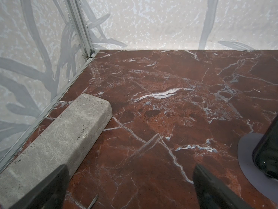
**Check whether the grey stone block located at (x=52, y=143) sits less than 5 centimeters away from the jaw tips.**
no

